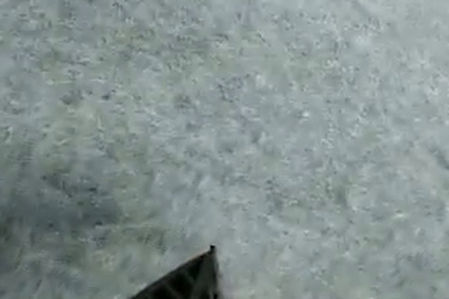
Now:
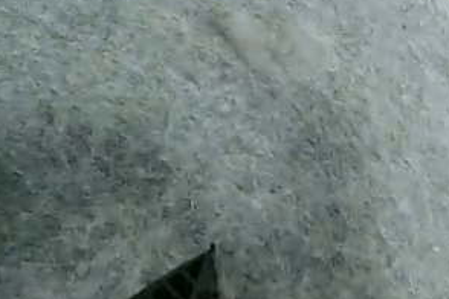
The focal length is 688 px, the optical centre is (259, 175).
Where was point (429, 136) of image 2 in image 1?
[282, 5]
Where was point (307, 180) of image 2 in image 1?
[146, 78]
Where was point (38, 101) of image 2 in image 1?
out of view
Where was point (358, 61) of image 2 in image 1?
out of view
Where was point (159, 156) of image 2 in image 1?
out of view
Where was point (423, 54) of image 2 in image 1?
out of view
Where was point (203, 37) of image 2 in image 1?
out of view
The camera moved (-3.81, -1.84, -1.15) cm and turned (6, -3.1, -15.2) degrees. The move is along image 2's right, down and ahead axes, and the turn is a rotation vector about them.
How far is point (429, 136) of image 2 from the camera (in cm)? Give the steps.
Same point in image 1: (282, 5)
Lens distortion: small
Corrected for the turn = (282, 5) rotated by (-6, 3.1, 15.2) degrees = (352, 95)
Parallax in x = 352 - 429 = -77 px
Pixels from centre = 352 - 259 = 93 px
Depth = (focal length * move right - pixels from centre * move ahead) / parallax = (688 * (-3.81) - 93 * (-1.15)) / (-77) = (-2621.28 - (-106.95)) / (-77) = -2514.33 / (-77) = 32.7 cm
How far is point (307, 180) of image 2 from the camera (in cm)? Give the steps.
Same point in image 1: (146, 78)
Lens distortion: small
Corrected for the turn = (146, 78) rotated by (-6, 3.1, 15.2) degrees = (204, 129)
Parallax in x = 204 - 307 = -103 px
Pixels from centre = 204 - 259 = -55 px
Depth = (focal length * move right - pixels from centre * move ahead) / parallax = (688 * (-3.81) - (-55) * (-1.15)) / (-103) = (-2621.28 - 63.25) / (-103) = -2684.53 / (-103) = 26.1 cm
